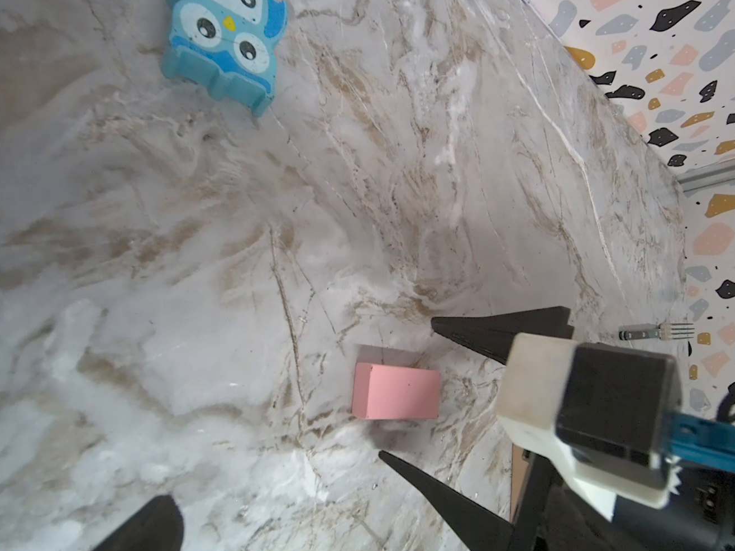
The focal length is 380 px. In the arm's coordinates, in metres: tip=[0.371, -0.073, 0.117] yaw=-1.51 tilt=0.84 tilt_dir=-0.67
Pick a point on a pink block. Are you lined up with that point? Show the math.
Pink block: at (392, 391)
Where the gripper would land if lowered straight down: (224, 441)
Gap right in the image ≈ 0.093 m
Gap up in the image ≈ 0.017 m
Image right, in the arm's axes = (cos(yaw), sin(yaw)) = (cos(-1.51), sin(-1.51)) = (0.061, -0.998)
Image up, in the arm's axes = (-sin(yaw), cos(yaw)) = (0.998, 0.061)
Move = gap right × image right + gap up × image up = 0.093 × (0.061, -0.998) + 0.017 × (0.998, 0.061) = (0.023, -0.092) m
Target = tip + move = (0.371, -0.073) + (0.023, -0.092) = (0.394, -0.165) m
Length of the move = √(0.023² + (-0.092)²) = 0.095 m
Lined up (within 0.02 m)? 0.095 ≥ 0.02, so no
